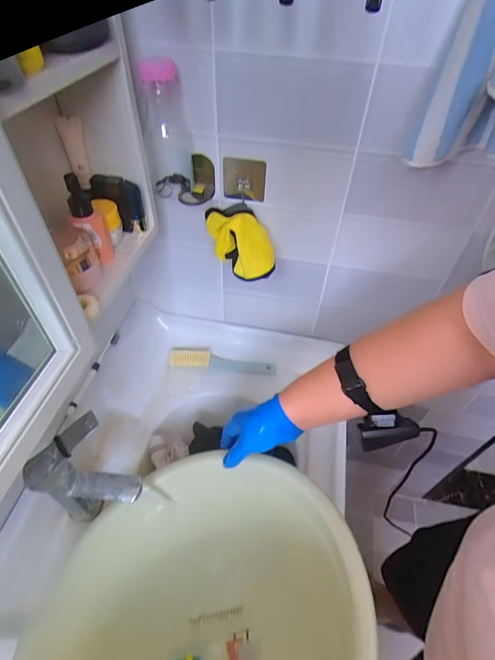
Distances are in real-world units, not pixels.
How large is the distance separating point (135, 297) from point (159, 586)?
56.5 centimetres

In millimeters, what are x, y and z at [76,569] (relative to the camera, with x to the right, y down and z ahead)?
(-252, 352, 544)

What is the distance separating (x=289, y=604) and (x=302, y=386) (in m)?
0.339

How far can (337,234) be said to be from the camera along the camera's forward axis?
660 mm

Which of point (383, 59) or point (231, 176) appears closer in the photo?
point (383, 59)

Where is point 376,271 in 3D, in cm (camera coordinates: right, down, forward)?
(24.5, -11.0, 69.8)

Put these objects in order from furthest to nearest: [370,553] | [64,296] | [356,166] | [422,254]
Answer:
[370,553], [422,254], [356,166], [64,296]

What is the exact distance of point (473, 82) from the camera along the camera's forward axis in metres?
0.405

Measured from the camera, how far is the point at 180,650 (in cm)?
53.9

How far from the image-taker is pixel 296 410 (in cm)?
49.0

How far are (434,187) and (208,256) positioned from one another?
0.426 m

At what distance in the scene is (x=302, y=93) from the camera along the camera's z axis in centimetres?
56.5

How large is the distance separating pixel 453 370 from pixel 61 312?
40.8cm

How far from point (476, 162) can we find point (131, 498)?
67.4 cm

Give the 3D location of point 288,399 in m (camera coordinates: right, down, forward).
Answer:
(0.055, 0.093, 0.496)

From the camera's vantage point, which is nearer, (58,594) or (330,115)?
(58,594)

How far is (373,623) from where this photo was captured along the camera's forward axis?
0.366 metres

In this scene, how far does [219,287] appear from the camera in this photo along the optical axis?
0.840 metres

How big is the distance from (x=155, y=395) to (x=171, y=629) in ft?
1.263

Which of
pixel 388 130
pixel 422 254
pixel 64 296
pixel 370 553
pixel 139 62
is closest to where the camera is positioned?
pixel 64 296

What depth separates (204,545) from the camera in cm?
59.8

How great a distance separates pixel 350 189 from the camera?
59.7 cm

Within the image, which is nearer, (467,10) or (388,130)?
(467,10)
